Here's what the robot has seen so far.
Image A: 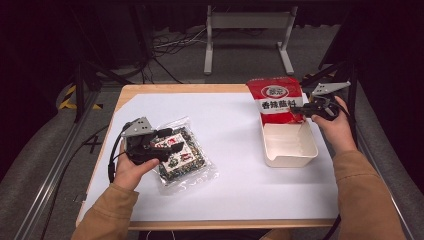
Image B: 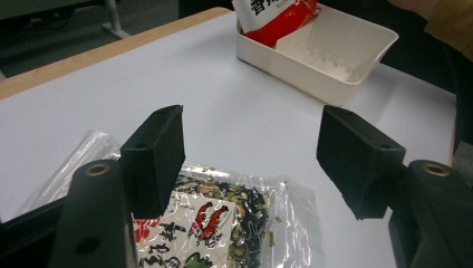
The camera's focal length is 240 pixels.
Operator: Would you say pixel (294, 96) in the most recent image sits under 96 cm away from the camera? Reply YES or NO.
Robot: YES
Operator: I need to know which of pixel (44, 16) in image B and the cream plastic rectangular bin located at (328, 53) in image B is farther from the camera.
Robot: pixel (44, 16) in image B
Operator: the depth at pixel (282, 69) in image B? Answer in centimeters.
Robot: 39.0
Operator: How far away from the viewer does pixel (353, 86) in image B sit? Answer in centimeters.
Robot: 33.8
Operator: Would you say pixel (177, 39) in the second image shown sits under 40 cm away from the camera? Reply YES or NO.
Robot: NO
